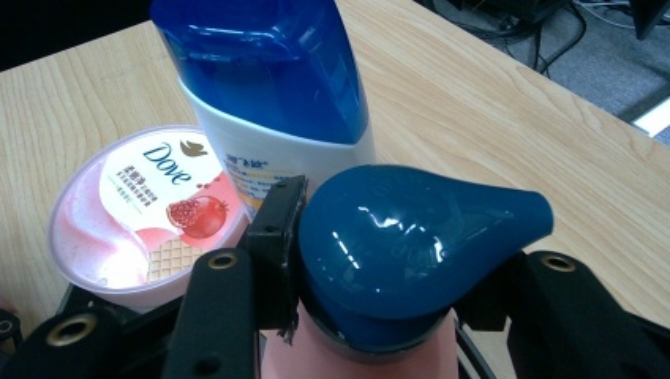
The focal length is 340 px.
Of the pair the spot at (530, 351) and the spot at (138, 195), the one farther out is the spot at (138, 195).
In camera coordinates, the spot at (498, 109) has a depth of 293 mm.
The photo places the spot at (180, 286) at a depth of 147 mm.
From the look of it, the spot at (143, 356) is 63 mm from the camera.
